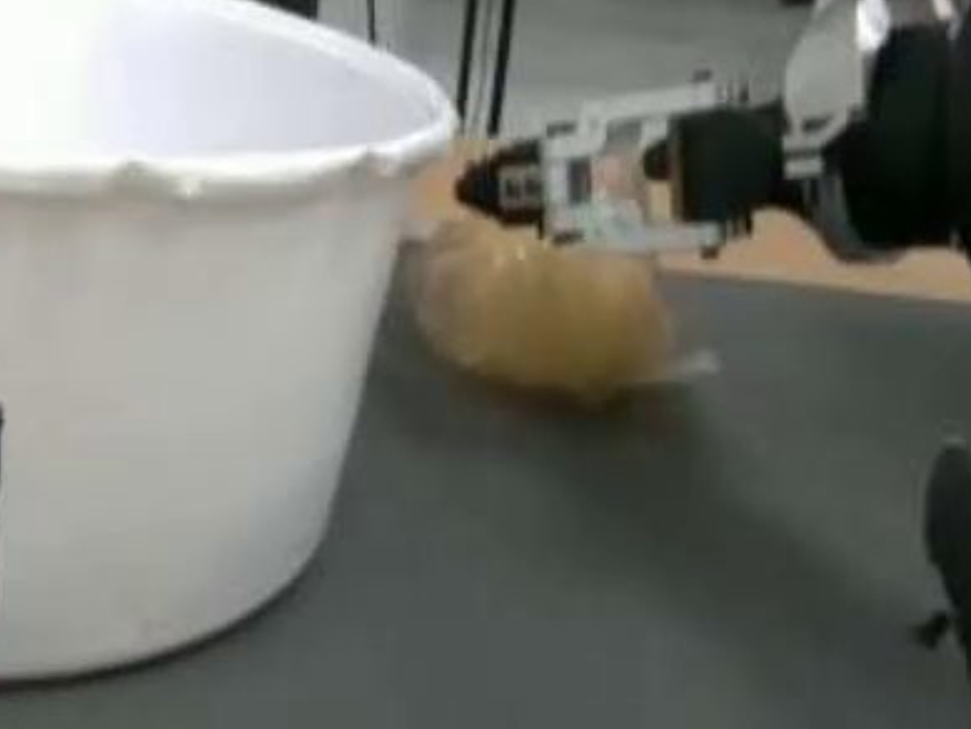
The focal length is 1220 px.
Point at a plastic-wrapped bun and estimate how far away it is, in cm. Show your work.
Position in the image: (530, 313)
Edge pixels: (414, 282), (669, 344)
Apparent size = sqrt((669 - 414)**2 + (344 - 282)**2) = 262 px
Actual size ~ 9.8 cm
Depth = focal length * actual size / apparent size = 1220 * 9.8 / 262 = 45.6 cm
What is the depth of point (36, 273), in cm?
24.3
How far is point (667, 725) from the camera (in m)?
0.33
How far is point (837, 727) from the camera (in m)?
0.34
